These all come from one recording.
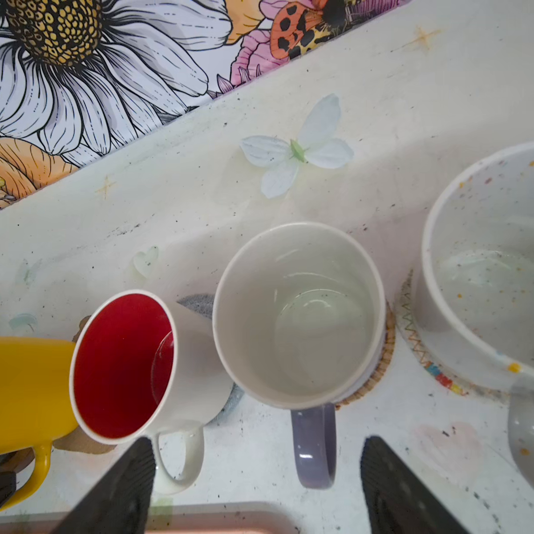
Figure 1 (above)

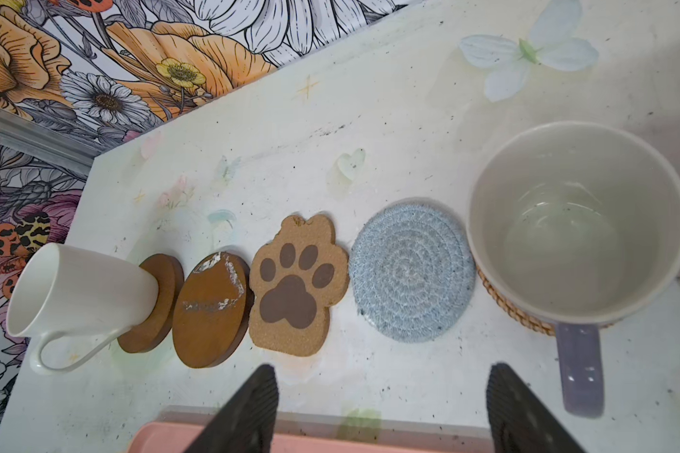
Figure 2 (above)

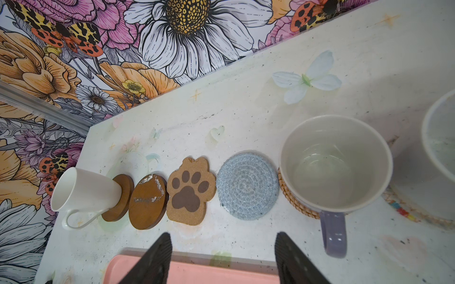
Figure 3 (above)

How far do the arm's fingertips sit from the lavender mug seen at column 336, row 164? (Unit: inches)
roughly 7.5 inches
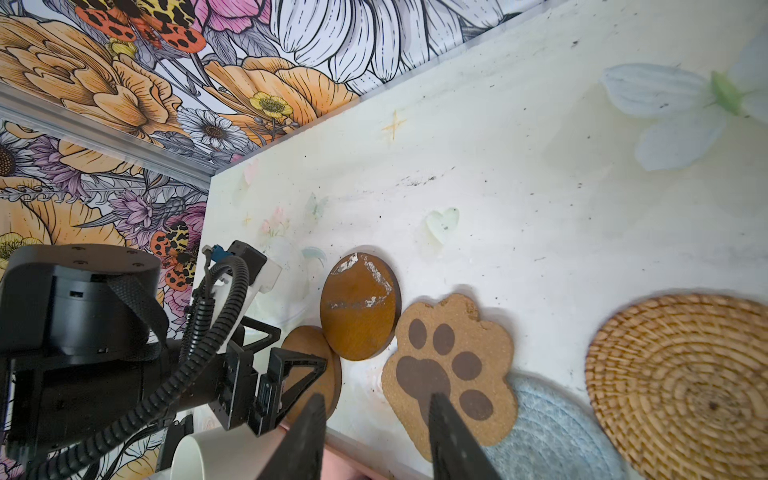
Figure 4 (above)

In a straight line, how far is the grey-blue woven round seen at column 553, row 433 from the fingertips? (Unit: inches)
roughly 6.3 inches
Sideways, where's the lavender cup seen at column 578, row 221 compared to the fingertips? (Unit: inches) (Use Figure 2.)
right: 5.0 inches
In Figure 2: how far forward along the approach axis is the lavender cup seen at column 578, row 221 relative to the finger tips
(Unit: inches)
roughly 4.7 inches
